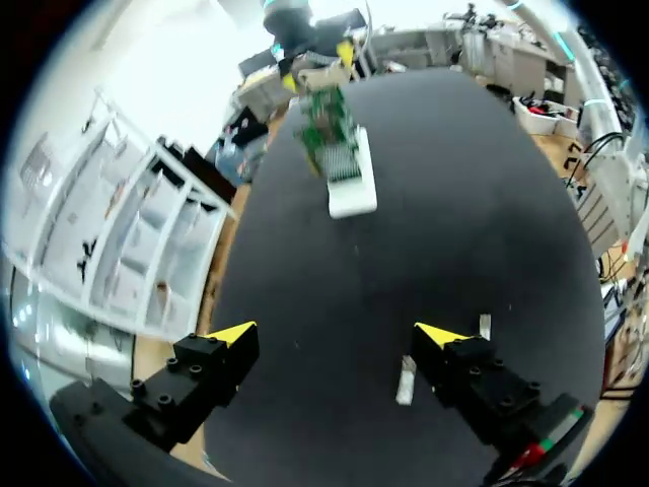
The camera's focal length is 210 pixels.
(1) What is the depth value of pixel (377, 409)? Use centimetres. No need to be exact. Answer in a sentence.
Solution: The range from the camera to pixel (377, 409) is 19 centimetres.
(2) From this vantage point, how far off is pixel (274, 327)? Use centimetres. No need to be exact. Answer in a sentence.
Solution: The distance from the camera to pixel (274, 327) is 29 centimetres.
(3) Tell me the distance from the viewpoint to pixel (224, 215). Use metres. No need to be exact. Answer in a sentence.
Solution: Pixel (224, 215) sits 1.62 metres from the camera.
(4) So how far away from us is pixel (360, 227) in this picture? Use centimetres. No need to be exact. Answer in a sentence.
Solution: Pixel (360, 227) is at a depth of 32 centimetres.
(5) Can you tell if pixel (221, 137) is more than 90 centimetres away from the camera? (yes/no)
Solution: Yes
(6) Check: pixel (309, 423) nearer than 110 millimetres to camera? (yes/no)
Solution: No
